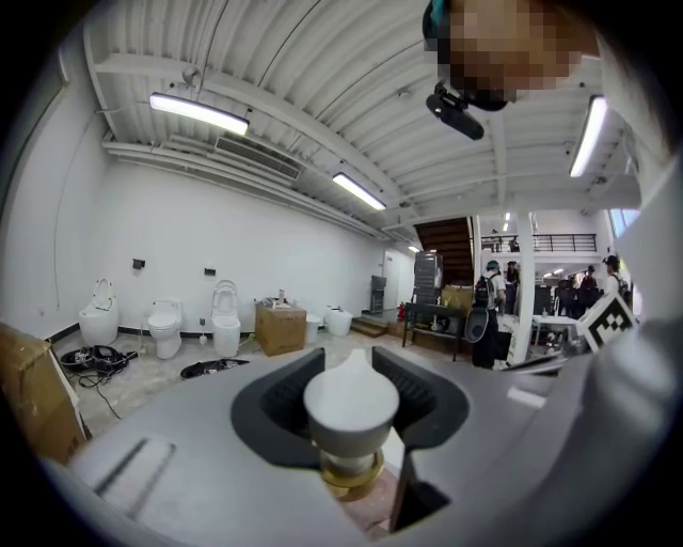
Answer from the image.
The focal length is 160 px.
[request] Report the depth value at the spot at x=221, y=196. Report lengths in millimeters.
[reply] 2004
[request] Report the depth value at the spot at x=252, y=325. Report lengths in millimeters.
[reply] 2406
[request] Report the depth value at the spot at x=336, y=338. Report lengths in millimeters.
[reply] 2967
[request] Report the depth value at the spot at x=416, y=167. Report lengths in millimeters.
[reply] 2007
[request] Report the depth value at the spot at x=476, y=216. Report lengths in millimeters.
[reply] 2643
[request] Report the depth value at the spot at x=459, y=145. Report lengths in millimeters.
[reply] 1430
